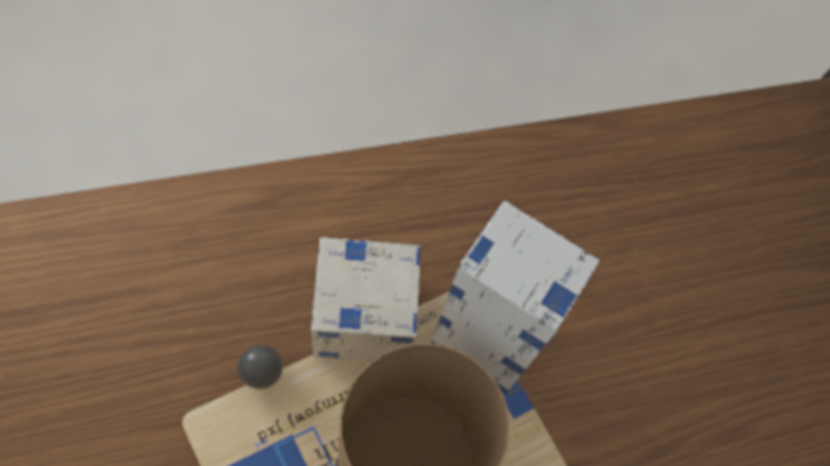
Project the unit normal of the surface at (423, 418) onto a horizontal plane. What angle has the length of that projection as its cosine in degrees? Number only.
90
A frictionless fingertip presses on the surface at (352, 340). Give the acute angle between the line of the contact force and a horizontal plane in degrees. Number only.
1
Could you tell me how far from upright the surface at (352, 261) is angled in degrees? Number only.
90
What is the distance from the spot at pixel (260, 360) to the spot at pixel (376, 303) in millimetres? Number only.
123
